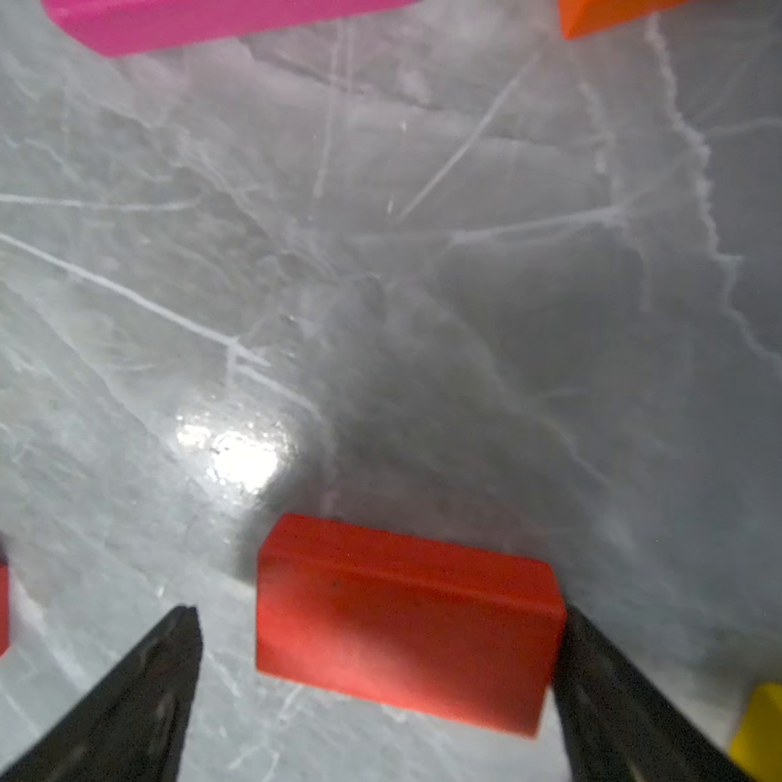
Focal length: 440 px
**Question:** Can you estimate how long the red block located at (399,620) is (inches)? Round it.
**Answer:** Around 2 inches, longest side.

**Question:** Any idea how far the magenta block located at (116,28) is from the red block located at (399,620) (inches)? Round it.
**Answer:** roughly 4 inches

